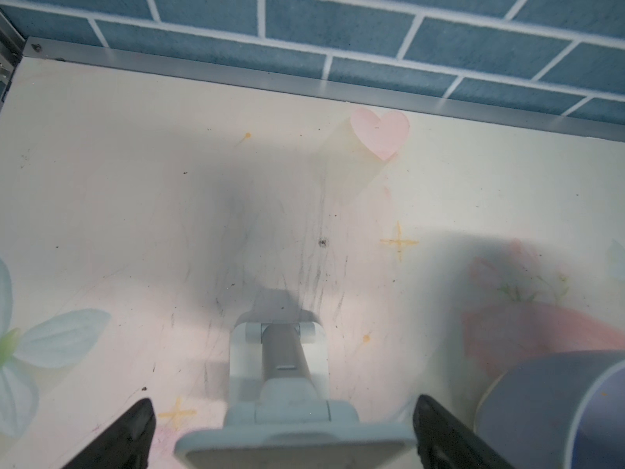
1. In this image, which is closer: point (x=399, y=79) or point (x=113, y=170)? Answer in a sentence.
Weighing point (x=399, y=79) against point (x=113, y=170) for camera distance, the nearer is point (x=113, y=170).
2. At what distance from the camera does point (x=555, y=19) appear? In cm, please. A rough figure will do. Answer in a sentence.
The photo places point (x=555, y=19) at a depth of 23 centimetres.
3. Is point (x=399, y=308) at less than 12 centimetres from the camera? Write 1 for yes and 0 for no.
0
